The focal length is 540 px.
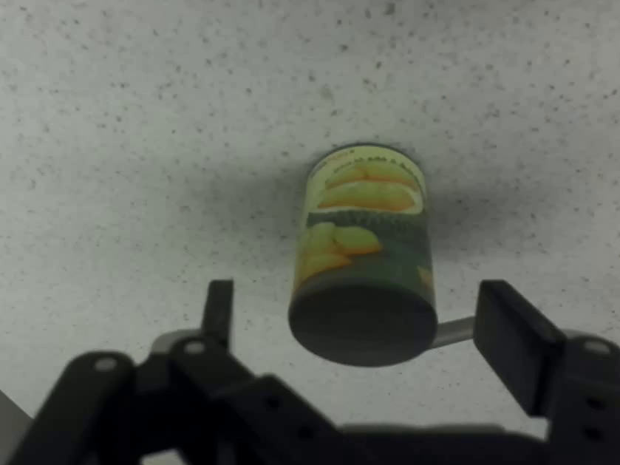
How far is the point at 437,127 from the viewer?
7.10 inches

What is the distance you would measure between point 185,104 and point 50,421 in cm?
11.8

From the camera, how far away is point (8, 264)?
0.26m

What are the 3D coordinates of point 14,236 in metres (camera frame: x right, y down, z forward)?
(-0.139, 0.002, 0.243)

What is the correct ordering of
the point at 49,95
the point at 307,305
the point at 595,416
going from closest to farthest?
1. the point at 595,416
2. the point at 307,305
3. the point at 49,95

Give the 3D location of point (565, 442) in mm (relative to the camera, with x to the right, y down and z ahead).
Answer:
(39, 32, 88)

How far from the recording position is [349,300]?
0.15 meters

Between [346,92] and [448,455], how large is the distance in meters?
0.11

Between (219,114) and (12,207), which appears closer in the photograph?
(219,114)

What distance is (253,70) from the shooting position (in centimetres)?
16.9

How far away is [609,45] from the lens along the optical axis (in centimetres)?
15.7

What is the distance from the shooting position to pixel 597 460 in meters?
0.08

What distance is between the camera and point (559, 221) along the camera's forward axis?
0.676 ft

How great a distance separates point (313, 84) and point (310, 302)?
69mm

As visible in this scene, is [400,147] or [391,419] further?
[391,419]

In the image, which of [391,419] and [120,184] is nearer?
[120,184]

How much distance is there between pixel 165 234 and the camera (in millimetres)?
231

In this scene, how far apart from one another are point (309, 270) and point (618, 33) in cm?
10.3

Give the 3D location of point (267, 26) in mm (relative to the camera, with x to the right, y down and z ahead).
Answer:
(-12, -60, 158)

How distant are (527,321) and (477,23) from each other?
0.08 meters

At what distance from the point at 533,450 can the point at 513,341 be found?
55 millimetres

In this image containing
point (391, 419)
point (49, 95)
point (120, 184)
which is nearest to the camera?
point (49, 95)

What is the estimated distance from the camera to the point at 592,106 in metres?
0.17
